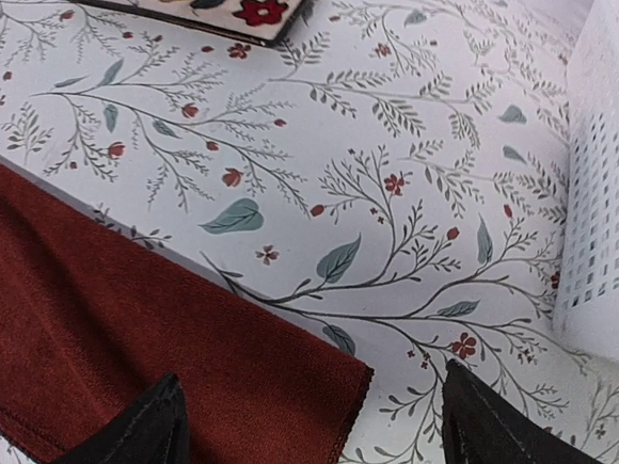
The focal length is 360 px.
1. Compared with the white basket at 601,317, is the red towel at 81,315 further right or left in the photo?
left
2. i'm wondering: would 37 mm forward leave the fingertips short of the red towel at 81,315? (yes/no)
yes
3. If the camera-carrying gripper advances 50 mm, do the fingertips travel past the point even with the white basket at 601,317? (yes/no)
yes
